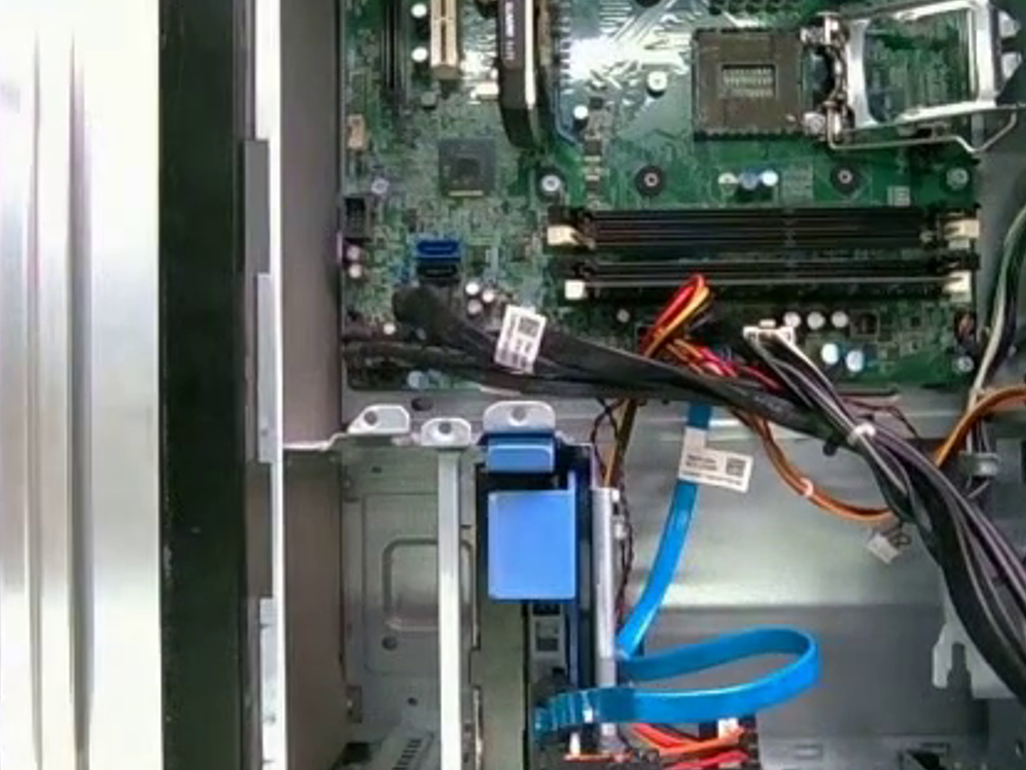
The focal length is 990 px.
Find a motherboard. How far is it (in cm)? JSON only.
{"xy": [600, 115], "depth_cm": 38.2}
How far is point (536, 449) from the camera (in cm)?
23.6
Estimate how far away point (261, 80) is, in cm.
23.2
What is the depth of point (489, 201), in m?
0.382
